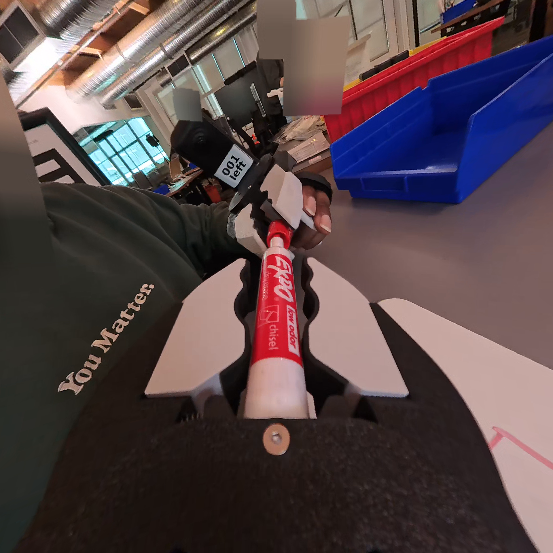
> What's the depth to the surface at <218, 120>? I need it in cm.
313.1
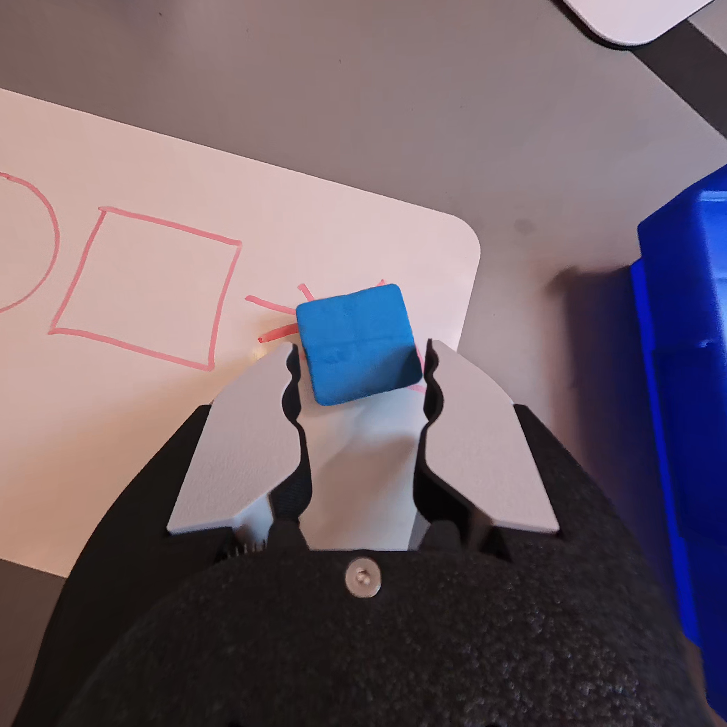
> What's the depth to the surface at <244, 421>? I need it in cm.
8.5
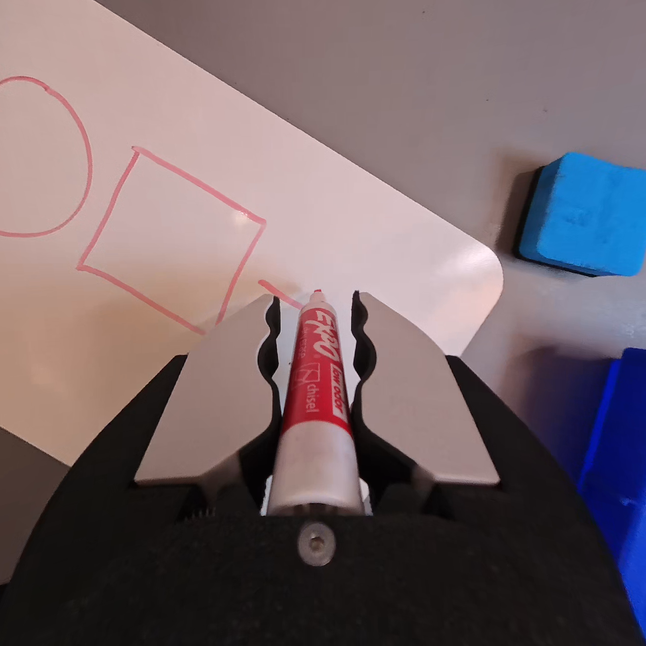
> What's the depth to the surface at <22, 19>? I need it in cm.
16.2
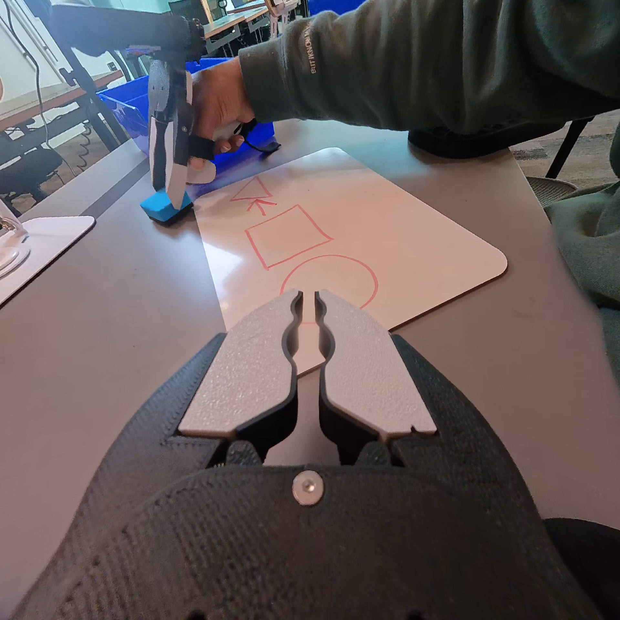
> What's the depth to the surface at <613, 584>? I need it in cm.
9.3
